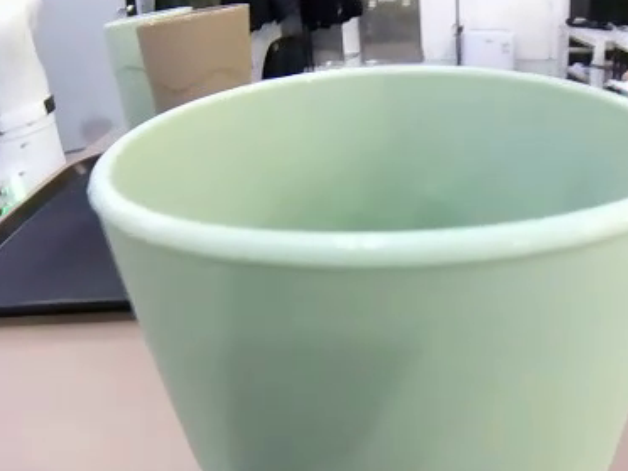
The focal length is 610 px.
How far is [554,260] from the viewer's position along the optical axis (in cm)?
5.4

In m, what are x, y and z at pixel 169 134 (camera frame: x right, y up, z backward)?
(-0.024, 0.017, -0.099)

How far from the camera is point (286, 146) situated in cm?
11.3

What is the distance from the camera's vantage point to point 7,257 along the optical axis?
1.538 feet

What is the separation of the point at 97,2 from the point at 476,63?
8.583 feet

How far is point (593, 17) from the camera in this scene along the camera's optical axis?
12.863 feet

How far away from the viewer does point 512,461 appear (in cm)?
6.5

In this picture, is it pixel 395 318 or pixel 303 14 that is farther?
pixel 303 14

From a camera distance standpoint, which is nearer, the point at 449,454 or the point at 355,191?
the point at 449,454

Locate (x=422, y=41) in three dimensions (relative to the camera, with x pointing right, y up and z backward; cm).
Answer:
(72.0, 135.5, -405.0)

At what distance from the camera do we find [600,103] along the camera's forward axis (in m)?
0.088

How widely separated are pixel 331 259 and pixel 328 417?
0.019m

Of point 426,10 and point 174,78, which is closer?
point 174,78

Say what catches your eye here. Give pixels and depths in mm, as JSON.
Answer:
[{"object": "cup", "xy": [390, 336], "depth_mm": 57}]

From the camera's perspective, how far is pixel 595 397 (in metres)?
0.065

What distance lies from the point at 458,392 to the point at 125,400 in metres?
0.260

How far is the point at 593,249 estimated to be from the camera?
5.5 cm

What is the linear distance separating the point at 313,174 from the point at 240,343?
59 mm
